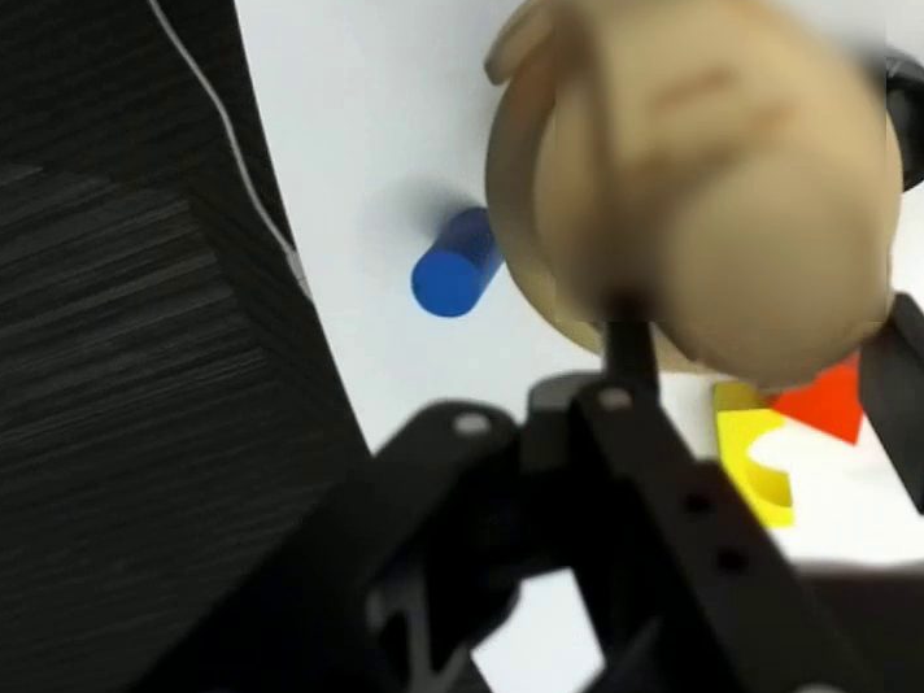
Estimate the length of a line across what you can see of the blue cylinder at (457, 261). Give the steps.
Real size: about 2.7 cm
Edges: (433, 243), (487, 283)
Apparent size = sqrt((487 - 433)^2 + (283 - 243)^2) = 67 px
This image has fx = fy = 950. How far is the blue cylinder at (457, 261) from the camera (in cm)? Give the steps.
Distance from the camera = focal length * real size / apparent size = 950 * 2.7 / 67 = 38.3 cm
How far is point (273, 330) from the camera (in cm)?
138.3
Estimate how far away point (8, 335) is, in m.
1.45
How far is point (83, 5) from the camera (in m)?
1.27
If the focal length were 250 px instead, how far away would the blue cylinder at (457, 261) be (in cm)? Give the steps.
Distance from the camera = focal length * real size / apparent size = 250 * 2.7 / 67 = 10.1 cm
